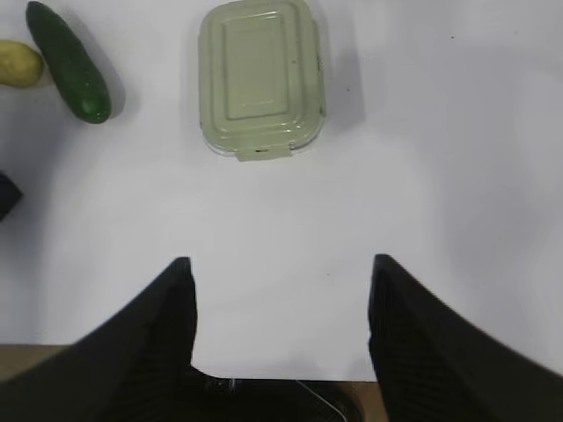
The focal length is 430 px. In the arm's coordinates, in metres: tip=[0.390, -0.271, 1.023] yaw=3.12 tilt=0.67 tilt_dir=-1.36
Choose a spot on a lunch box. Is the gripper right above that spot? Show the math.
Lunch box: pixel (259, 74)
Spot straight below the gripper: (328, 288)
Offset right in the image ≈ -0.047 m
Offset up in the image ≈ 0.175 m
Image right, in the arm's axes = (cos(yaw), sin(yaw)) = (cos(3.12), sin(3.12)) = (-1.000, 0.022)
Image up, in the arm's axes = (-sin(yaw), cos(yaw)) = (-0.022, -1.000)
Move = offset right * image right + offset up * image up = -0.047 * (-1.000, 0.022) + 0.175 * (-0.022, -1.000) = (0.043, -0.176) m
New position = tip + move = (0.390, -0.271) + (0.043, -0.176) = (0.433, -0.447) m
Distance to move = sqrt(0.043^2 + (-0.176)^2) = 0.181 m
Lined up (within 0.02 m)? 0.181 >= 0.02, so no
